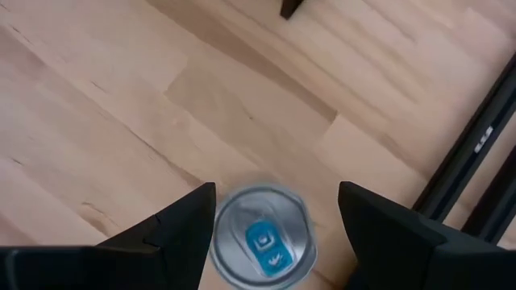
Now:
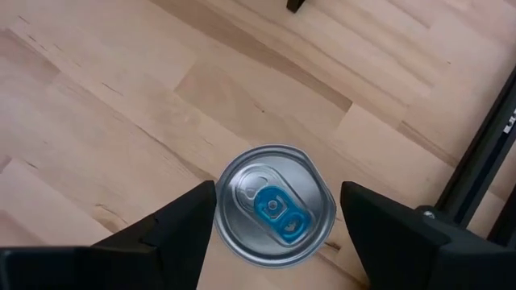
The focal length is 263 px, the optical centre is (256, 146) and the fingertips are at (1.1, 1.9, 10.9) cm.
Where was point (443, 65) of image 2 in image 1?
[427, 82]
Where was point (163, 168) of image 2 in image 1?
[151, 170]
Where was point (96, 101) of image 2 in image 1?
[84, 99]
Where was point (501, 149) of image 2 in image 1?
[470, 166]
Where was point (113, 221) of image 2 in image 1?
[100, 220]
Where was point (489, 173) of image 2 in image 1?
[458, 187]
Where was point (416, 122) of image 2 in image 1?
[397, 135]
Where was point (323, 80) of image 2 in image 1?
[311, 89]
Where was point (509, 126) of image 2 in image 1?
[480, 145]
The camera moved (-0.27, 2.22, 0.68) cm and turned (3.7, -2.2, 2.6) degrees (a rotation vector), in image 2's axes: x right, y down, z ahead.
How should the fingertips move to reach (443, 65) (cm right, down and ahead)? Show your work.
Match in image 1: (427, 82)
Lens distortion: small
Corrected for the turn = (427, 82) rotated by (-3.7, 2.2, -2.6) degrees = (436, 90)
Disparity in y = 90 - 65 = 25 px
Pixels from centre = 90 - 146 = -56 px
Depth = (focal length × move down - pixels from centre × move ahead) / disparity = (263 × 2.22 - (-56) × 0.68) / 25 = (583.86 - (-38.08)) / 25 = 621.94 / 25 = 24.9 cm
Right of the camera ≈ 18.0 cm
Down from the camera ≈ -7.7 cm
Offset = (right, down, depth) - fingertips = (18.0, -7.7, 24.9) - (1.1, 1.9, 10.9) = (16.9, -9.6, 14.0) cm
Between the fingers? no
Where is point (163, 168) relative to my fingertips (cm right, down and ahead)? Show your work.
Match in image 1: (151, 170)
Lens distortion: small
Corrected for the turn = (151, 170) rotated by (-3.7, 2.2, -2.6) degrees = (163, 191)
Disparity in y = 191 - 168 = 23 px
Pixels from centre = 191 - 146 = 45 px
Depth = (focal length × move down - pixels from centre × move ahead) / disparity = (263 × 2.22 - 45 × 0.68) / 23 = (583.86 - 30.6) / 23 = 553.26 / 23 = 24.1 cm
Right of the camera = (x - centre x) × depth / focal length = (163 - 256) × 24.1 / 263 = -8.5 cm
Down from the camera = (y - centre y) × depth / focal length = (168 - 146) × 24.1 / 263 = 2.0 cm
Offset = (right, down, depth) - fingertips = (-8.5, 2.0, 24.1) - (1.1, 1.9, 10.9) = (-9.6, 0.1, 13.2) cm
Between the fingers? no
